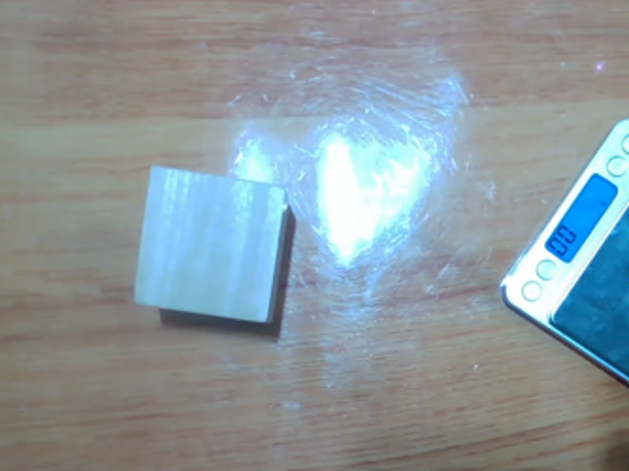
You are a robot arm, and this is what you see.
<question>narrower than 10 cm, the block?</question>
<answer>yes</answer>
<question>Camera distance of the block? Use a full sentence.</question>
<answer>By my estimate, the block is 36.9 cm from the camera.</answer>
